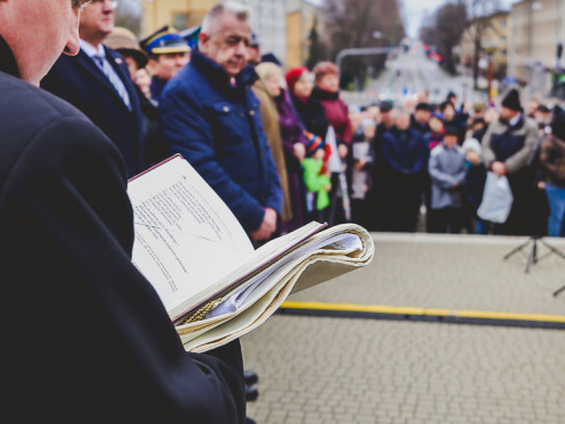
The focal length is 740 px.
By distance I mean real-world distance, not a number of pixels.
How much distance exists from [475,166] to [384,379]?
5.83 metres

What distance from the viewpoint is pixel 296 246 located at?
149cm

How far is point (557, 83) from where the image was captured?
177 feet

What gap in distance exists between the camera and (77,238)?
2.86 feet

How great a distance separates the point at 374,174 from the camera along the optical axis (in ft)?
32.4

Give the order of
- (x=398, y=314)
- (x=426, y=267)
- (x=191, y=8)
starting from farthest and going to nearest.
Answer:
(x=191, y=8) → (x=426, y=267) → (x=398, y=314)

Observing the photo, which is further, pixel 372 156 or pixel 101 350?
pixel 372 156

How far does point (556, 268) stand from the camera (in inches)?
305

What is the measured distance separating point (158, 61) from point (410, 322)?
310 cm

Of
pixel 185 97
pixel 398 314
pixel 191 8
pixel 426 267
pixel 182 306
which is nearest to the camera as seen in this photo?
pixel 182 306

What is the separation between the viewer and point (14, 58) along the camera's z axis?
40.7 inches

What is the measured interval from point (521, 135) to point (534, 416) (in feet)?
18.1

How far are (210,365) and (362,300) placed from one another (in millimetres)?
5421

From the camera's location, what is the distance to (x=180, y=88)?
4.33 meters

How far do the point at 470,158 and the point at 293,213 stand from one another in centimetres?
423

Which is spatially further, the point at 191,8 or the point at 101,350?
the point at 191,8

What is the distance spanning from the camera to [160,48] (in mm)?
6495

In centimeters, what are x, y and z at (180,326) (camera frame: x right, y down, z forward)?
(-18, 20, 130)

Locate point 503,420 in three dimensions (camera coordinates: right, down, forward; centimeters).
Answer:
(117, 111, 434)

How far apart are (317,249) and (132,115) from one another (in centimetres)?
231

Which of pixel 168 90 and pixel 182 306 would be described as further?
pixel 168 90

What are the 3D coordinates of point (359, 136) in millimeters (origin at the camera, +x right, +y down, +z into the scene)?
(1196, -1197, 11980)

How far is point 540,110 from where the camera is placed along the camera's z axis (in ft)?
41.4
